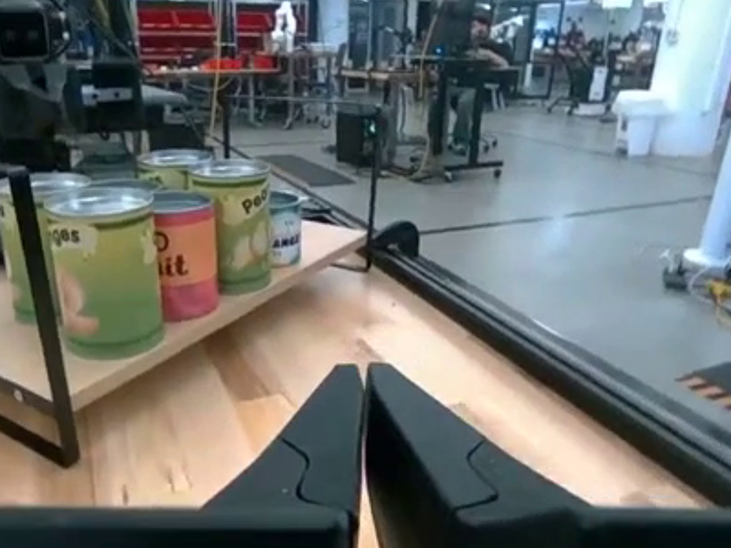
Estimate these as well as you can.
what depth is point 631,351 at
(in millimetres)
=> 2039 millimetres
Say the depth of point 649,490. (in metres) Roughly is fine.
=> 0.33 metres
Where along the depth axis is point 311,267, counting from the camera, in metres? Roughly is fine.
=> 0.54 metres
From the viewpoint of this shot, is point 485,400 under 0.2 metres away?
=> no
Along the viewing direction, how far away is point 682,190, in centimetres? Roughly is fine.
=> 373 centimetres
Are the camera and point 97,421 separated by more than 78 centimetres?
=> no
